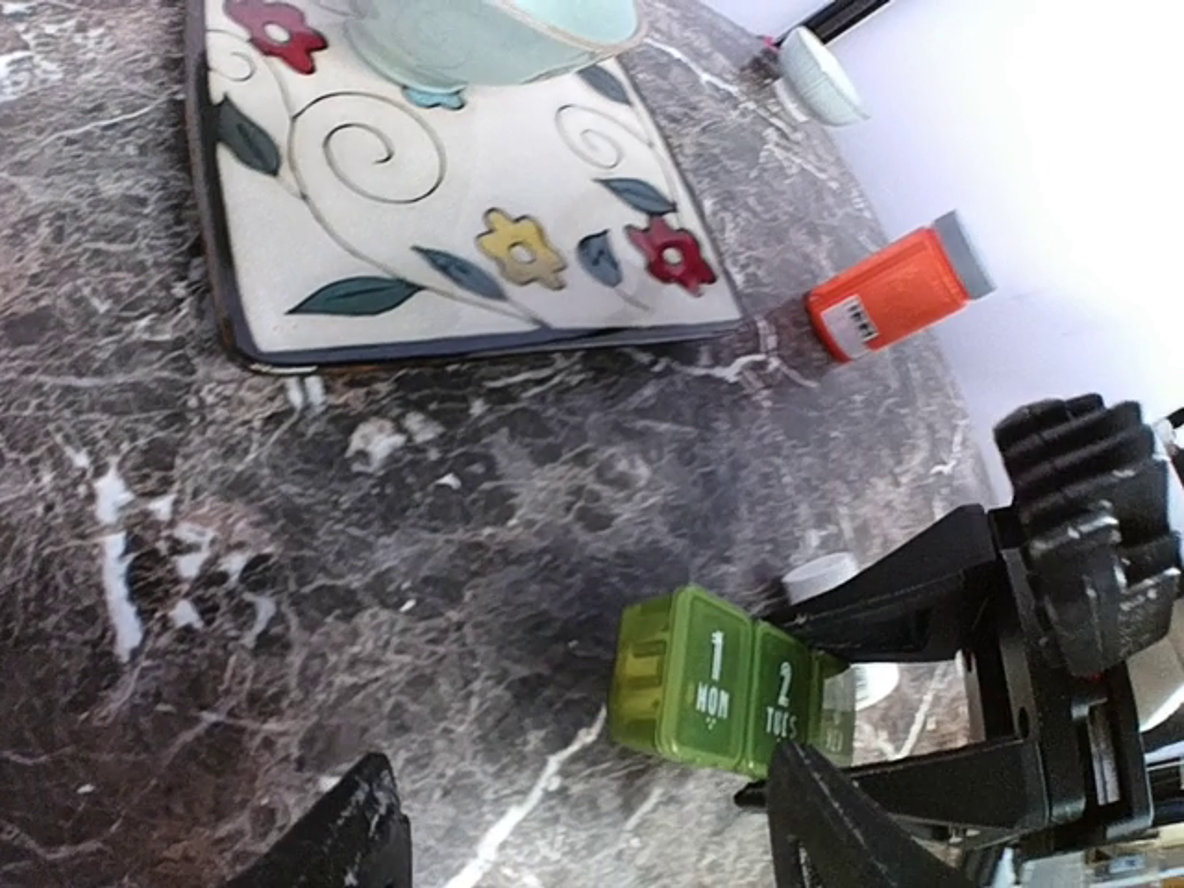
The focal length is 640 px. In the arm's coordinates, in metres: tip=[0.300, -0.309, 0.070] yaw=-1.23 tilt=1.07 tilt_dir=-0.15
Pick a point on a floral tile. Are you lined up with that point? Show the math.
Floral tile: pixel (389, 221)
Going straight down, the gripper lands at: (428, 767)
Error right in the picture ≈ -0.033 m
Error up in the picture ≈ 0.139 m
Picture right, in the arm's axes = (cos(yaw), sin(yaw)) = (cos(-1.23), sin(-1.23)) = (0.334, -0.942)
Picture up, in the arm's axes = (-sin(yaw), cos(yaw)) = (0.942, 0.334)
Move = error right * picture right + error up * picture up = -0.033 * (0.334, -0.942) + 0.139 * (0.942, 0.334) = (0.120, 0.078) m
Goal = tip + move = (0.300, -0.309) + (0.120, 0.078) = (0.420, -0.231) m
Length of the move = sqrt(0.120^2 + 0.078^2) = 0.143 m
Lined up (within 0.02 m)? 0.143 >= 0.02, so no
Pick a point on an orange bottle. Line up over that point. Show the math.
Orange bottle: pixel (927, 276)
Going straight down, the gripper lands at: (428, 767)
Error right in the picture ≈ 0.224 m
Error up in the picture ≈ 0.222 m
Picture right, in the arm's axes = (cos(yaw), sin(yaw)) = (cos(-1.23), sin(-1.23)) = (0.334, -0.942)
Picture up, in the arm's axes = (-sin(yaw), cos(yaw)) = (0.942, 0.334)
Move = error right * picture right + error up * picture up = 0.224 * (0.334, -0.942) + 0.222 * (0.942, 0.334) = (0.284, -0.137) m
Goal = tip + move = (0.300, -0.309) + (0.284, -0.137) = (0.584, -0.446) m
Length of the move = sqrt(0.284^2 + (-0.137)^2) = 0.315 m
Lined up already (within 0.02 m)? 0.315 >= 0.02, so no
